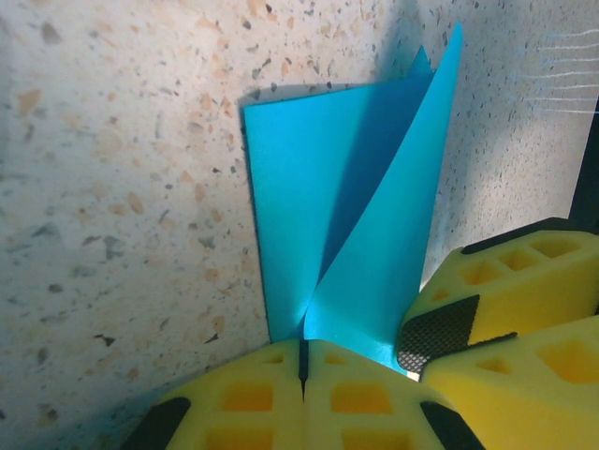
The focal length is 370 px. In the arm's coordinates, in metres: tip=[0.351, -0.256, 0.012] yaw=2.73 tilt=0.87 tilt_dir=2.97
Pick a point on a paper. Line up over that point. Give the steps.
Paper: pixel (346, 161)
Going straight down, the gripper lands at: (293, 352)
Gap right in the picture ~ 0.015 m
Gap up in the picture ~ 0.049 m
Picture right, in the arm's axes = (cos(yaw), sin(yaw)) = (cos(2.73), sin(2.73)) = (-0.916, 0.400)
Picture up, in the arm's axes = (-sin(yaw), cos(yaw)) = (-0.400, -0.916)
Move = gap right * picture right + gap up * picture up = 0.015 * (-0.916, 0.400) + 0.049 * (-0.400, -0.916) = (-0.033, -0.039) m
Target = tip + move = (0.351, -0.256) + (-0.033, -0.039) = (0.318, -0.295) m
Length of the move = sqrt((-0.033)**2 + (-0.039)**2) = 0.051 m
Lined up before the move (within 0.02 m)? 0.051 >= 0.02, so no
